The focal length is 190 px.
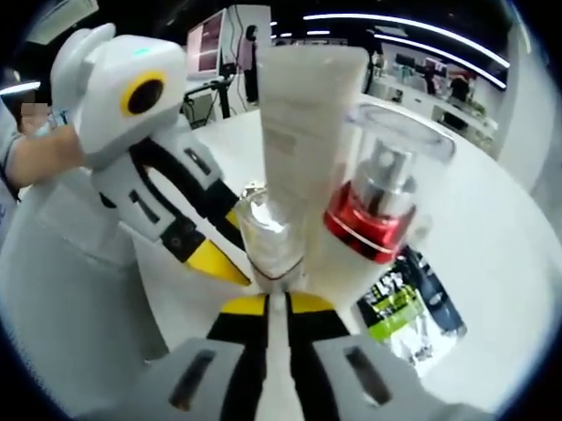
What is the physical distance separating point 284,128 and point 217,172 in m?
0.07

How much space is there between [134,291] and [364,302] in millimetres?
255

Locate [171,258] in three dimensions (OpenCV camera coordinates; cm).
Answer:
(-13.2, 5.9, 19.9)

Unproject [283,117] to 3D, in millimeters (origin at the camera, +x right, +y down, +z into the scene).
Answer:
(1, -43, 81)

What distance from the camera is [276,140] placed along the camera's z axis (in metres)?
0.09

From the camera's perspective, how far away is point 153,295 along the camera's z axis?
0.16 m

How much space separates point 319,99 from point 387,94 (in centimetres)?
305.6

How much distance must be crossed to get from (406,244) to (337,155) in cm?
19.7

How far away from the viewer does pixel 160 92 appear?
7.3 centimetres

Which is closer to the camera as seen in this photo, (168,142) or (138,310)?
(168,142)

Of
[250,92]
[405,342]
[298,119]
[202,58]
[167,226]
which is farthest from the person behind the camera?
[250,92]

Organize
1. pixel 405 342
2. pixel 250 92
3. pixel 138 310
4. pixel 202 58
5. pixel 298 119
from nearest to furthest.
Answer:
1. pixel 298 119
2. pixel 405 342
3. pixel 138 310
4. pixel 202 58
5. pixel 250 92

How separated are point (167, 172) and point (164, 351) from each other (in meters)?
0.17

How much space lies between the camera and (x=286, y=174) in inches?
3.87

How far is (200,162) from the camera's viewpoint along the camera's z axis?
0.416 ft

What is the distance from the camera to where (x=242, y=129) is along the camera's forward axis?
465 millimetres

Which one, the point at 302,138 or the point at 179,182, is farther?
the point at 179,182

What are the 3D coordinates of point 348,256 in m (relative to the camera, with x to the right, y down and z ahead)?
(0.028, 0.019, 0.076)

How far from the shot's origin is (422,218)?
196 millimetres

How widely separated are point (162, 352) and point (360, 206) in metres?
0.21

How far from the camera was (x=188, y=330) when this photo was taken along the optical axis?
14.2 cm

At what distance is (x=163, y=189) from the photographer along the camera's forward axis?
0.976 feet

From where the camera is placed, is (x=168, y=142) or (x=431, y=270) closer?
(x=168, y=142)
